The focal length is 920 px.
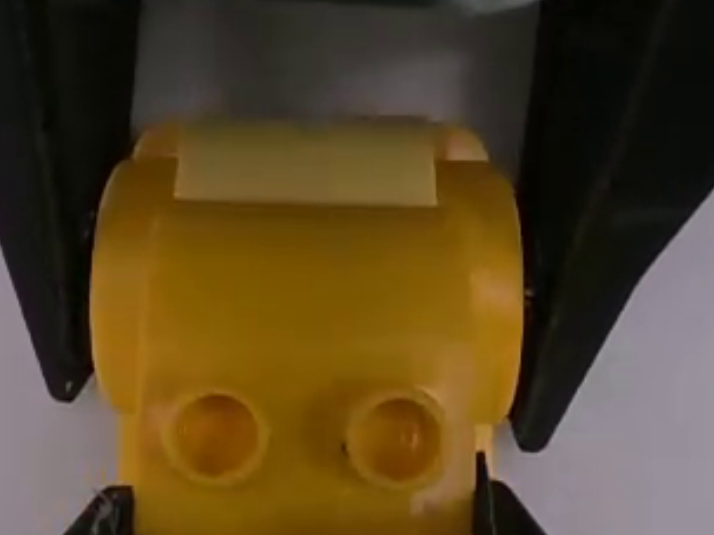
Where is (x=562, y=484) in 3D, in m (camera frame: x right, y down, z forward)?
(0.031, 0.033, 0.145)

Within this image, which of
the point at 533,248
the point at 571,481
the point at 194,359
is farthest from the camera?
the point at 571,481

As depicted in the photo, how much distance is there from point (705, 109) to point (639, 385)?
61 mm

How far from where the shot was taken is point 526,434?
0.131 m

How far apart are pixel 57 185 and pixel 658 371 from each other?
9.5 cm

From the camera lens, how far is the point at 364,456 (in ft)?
0.274

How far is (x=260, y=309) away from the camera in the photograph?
0.087 meters

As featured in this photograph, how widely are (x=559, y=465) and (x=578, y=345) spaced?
0.109 ft

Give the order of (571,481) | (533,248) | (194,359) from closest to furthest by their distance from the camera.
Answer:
1. (194,359)
2. (533,248)
3. (571,481)

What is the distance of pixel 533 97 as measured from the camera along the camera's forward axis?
5.57 inches

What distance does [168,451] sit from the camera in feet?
0.267

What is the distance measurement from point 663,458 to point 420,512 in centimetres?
7.5

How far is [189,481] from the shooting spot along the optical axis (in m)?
0.083

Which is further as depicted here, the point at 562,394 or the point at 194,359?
the point at 562,394

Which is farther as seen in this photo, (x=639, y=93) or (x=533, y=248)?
(x=533, y=248)

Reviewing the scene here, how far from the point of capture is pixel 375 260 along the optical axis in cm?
9.1

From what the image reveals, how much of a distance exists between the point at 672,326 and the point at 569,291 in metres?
0.042

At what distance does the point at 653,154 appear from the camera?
101mm

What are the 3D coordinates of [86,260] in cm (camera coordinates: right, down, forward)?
(-3.8, -0.1, 12.5)

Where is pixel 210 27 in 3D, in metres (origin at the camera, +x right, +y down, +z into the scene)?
(-0.024, -0.040, 0.150)

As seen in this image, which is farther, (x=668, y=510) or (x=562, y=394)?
(x=668, y=510)

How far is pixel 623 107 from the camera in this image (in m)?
0.099
